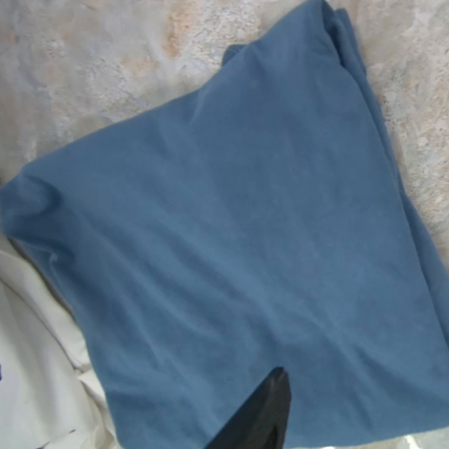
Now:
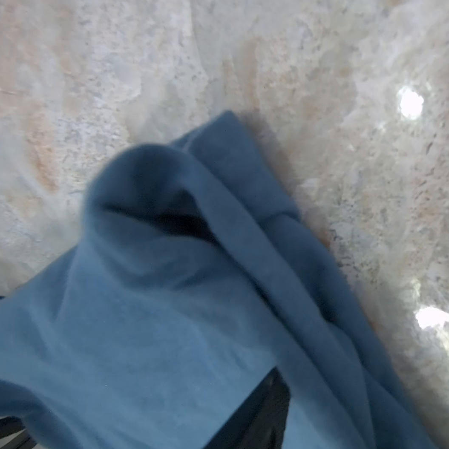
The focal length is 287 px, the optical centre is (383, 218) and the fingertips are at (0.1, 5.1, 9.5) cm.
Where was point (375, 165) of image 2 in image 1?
[417, 58]
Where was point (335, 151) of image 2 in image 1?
[396, 48]
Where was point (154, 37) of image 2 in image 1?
out of view
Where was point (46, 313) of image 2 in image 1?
[178, 120]
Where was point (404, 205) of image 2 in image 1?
[429, 83]
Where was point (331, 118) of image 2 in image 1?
[398, 29]
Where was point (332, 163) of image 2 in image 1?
[393, 55]
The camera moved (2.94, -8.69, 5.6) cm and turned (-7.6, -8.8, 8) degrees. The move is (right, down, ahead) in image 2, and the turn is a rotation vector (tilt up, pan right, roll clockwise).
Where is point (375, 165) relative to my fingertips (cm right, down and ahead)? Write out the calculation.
In image 1: (417, 58)
Lens distortion: small, but non-square pixels can throw off triangulation
Depth by eye ≈ 7.9 cm
Right of the camera = (x - centre x) · depth / focal length = (375 - 383) · 7.9 / 287 = -0.2 cm
Down from the camera = (y - centre y) · depth / focal length = (165 - 218) · 7.9 / 287 = -1.5 cm
From the fingertips = (right, down, depth) - fingertips = (-0.2, -1.5, 7.9) - (0.1, 5.1, 9.5) = (-0.3, -6.6, -1.6) cm
Would the fingertips close on that exact spot? no
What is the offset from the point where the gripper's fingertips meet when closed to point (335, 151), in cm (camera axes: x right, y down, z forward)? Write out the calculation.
In image 1: (396, 48)
Lens distortion: small, but non-square pixels can throw off triangulation
Depth by eye ≈ 8.1 cm
Right of the camera = (x - centre x) · depth / focal length = (335 - 383) · 8.1 / 287 = -1.4 cm
Down from the camera = (y - centre y) · depth / focal length = (151 - 218) · 8.1 / 287 = -1.9 cm
From the fingertips = (right, down, depth) - fingertips = (-1.4, -1.9, 8.1) - (0.1, 5.1, 9.5) = (-1.5, -7.0, -1.4) cm
Would the fingertips close on that exact spot? no
